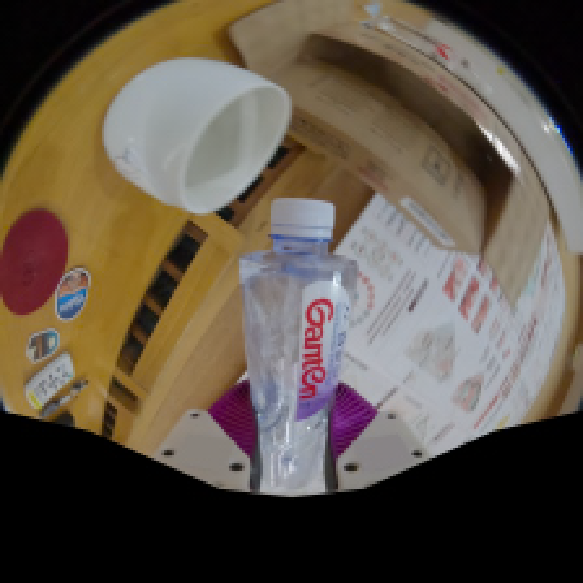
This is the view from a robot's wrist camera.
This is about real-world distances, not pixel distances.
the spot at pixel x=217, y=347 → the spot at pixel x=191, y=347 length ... 4.8cm.
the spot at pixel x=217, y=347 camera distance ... 35.6cm.
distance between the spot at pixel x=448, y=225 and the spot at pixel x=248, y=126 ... 20.2cm.
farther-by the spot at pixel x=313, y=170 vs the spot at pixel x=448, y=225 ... 16.0cm.
